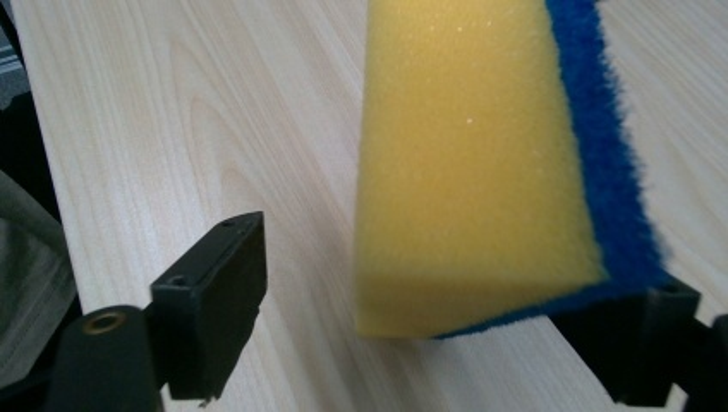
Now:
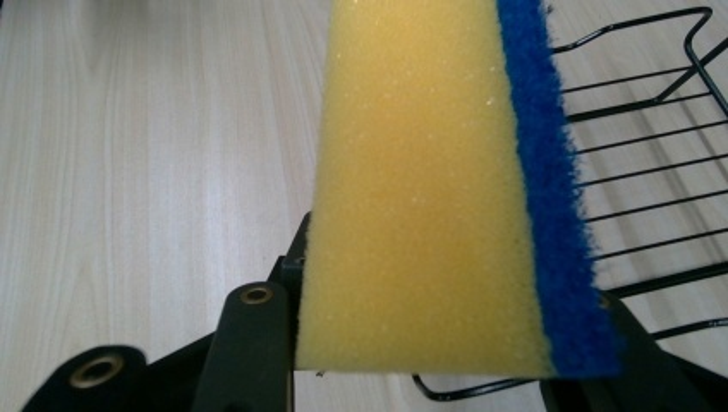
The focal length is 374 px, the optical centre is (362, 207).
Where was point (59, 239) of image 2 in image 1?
[131, 22]
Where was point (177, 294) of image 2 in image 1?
[283, 38]
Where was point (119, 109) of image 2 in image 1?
out of view
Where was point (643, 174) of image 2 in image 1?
out of view
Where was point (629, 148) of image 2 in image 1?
out of view
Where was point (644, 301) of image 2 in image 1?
out of view
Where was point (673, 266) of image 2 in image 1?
out of view
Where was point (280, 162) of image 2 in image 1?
out of view
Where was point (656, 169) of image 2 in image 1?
out of view
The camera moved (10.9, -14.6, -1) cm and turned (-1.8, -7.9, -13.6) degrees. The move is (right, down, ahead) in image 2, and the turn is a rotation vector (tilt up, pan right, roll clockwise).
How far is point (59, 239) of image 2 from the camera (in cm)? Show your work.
Same point in image 1: (131, 22)
Lens distortion: small
Corrected for the turn = (131, 22) rotated by (1.8, 7.9, 13.6) degrees = (241, -22)
Parallax in y = -22 - 239 = -261 px
Pixels from centre = -22 - 207 = -229 px
Depth = (focal length · move down - pixels from centre · move ahead) / parallax = (374 · (-14.6) - (-229) · (-1)) / (-261) = (-5460.4 - 229) / (-261) = -5689.4 / (-261) = 21.8 cm
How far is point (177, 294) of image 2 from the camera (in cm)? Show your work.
Same point in image 1: (283, 38)
Lens distortion: small
Corrected for the turn = (283, 38) rotated by (1.8, 7.9, 13.6) degrees = (378, 18)
Parallax in y = 18 - 294 = -276 px
Pixels from centre = 18 - 207 = -189 px
Depth = (focal length · move down - pixels from centre · move ahead) / parallax = (374 · (-14.6) - (-189) · (-1)) / (-276) = (-5460.4 - 189) / (-276) = -5649.4 / (-276) = 20.5 cm
